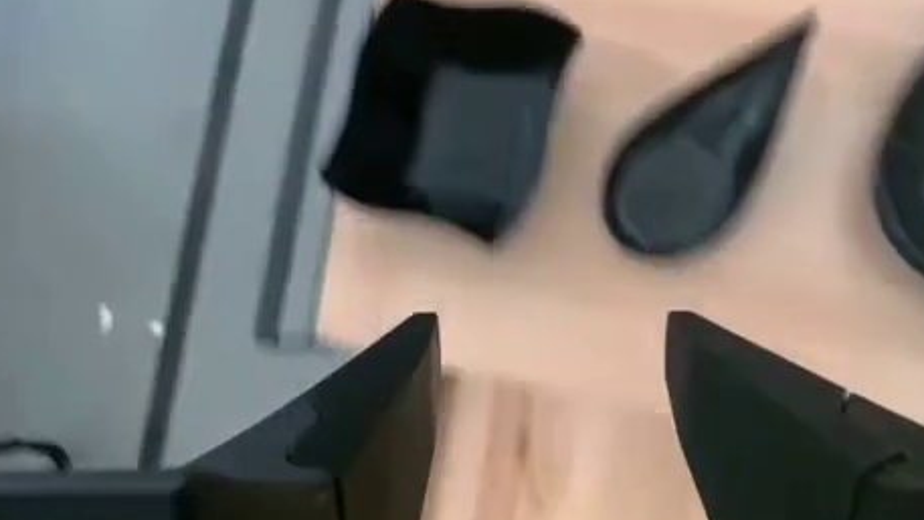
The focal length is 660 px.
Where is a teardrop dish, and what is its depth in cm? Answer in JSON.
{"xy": [706, 166], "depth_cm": 23.2}
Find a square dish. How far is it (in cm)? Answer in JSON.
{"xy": [451, 118], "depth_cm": 26.2}
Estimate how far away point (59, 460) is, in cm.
164.0
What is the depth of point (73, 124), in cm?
181.9
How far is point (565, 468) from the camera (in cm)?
38.7
